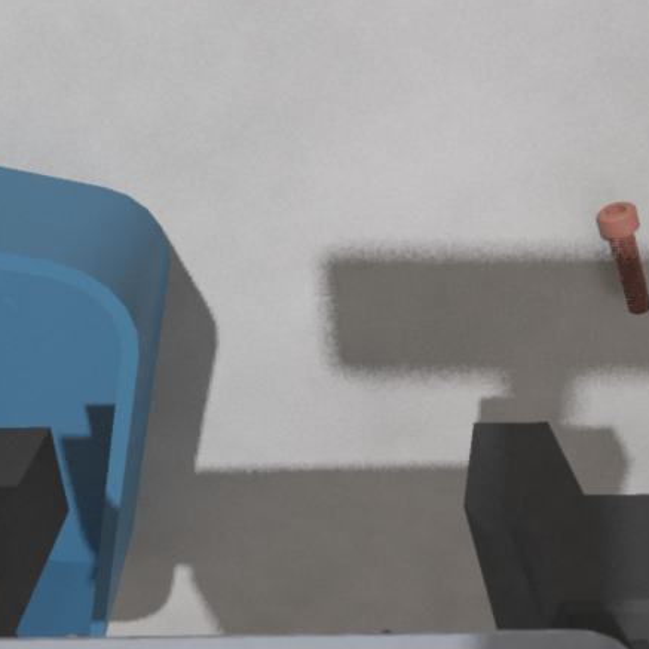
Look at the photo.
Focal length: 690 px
Input: How far is the point at [406, 149] from me, looking through this camera?
Output: 0.140 m.
Input: In this picture, how far from the camera is the bolt at pixel [625, 253]?
Output: 0.148 m.
Input: farther from camera: the point at [394, 539] or the tray at pixel [43, 351]?
Output: The point at [394, 539].
Input: How far is the point at [92, 92] from me, looking through this camera?
Output: 0.131 m.
Input: I'm checking: the point at [437, 388] further than 0.082 m from the camera? True or false?
Output: True.
Input: Need depth of the point at [58, 155] from the camera.
Output: 0.137 m.
Input: Who is nearer to the camera, the point at [232, 207] or the point at [562, 380]?
Output: The point at [232, 207].
Input: Could you tell me how far apart the bolt at pixel [625, 253] and the tray at pixel [43, 351] really are?
Output: 0.131 m.
